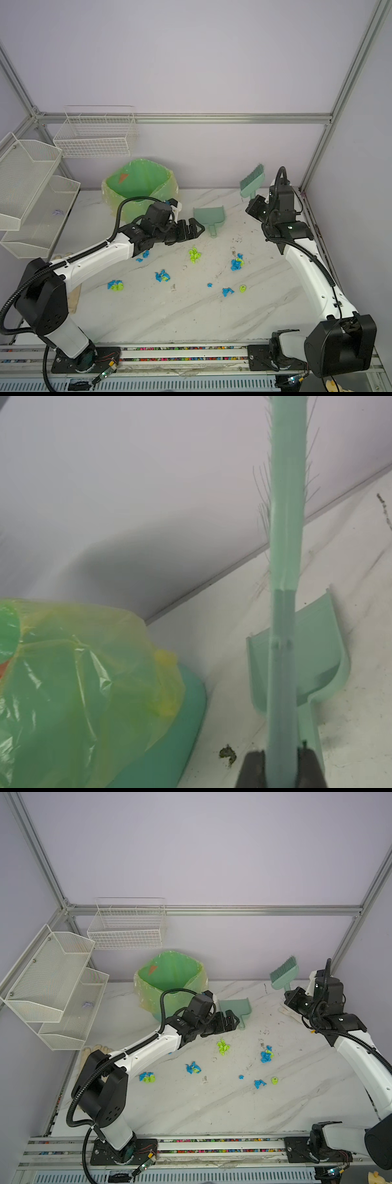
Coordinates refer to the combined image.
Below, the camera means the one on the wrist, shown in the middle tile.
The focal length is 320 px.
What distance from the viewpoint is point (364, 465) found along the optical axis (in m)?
0.424

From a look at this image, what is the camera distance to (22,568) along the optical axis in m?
0.638

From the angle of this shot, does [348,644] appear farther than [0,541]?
No

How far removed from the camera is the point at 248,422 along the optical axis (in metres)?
0.395

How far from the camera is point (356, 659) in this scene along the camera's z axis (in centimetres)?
34.8

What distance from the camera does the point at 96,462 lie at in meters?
0.458

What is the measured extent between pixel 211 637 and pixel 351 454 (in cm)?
34.6

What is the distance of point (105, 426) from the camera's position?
41.7 cm

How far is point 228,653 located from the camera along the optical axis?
1.688 feet

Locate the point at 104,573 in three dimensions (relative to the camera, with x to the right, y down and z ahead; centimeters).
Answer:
(-15.2, -3.3, 64.0)

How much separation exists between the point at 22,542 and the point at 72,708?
1.036 ft

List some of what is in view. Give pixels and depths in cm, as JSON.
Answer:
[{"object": "brush", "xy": [289, 453], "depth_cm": 8.6}]

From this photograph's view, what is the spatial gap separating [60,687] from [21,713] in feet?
0.115

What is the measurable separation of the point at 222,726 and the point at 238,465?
346 millimetres

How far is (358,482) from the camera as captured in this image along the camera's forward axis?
445 millimetres

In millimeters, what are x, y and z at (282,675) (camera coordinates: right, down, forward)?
(24, 21, 86)

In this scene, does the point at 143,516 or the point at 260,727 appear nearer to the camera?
the point at 260,727
